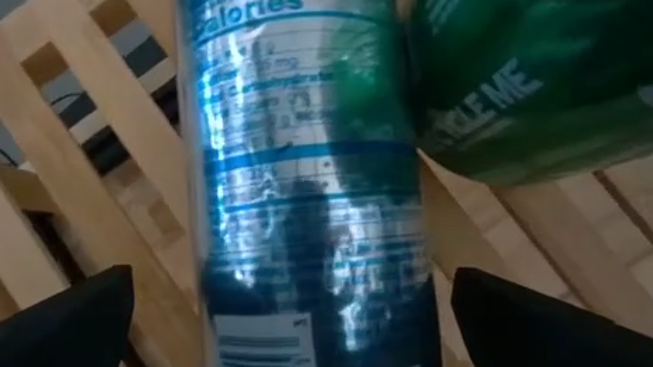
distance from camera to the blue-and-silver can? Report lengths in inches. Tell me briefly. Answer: 3.2 inches, roughly.
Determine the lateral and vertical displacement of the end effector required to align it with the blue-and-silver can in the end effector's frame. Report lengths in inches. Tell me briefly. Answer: 0.2 inches left and 1.2 inches up, roughly.
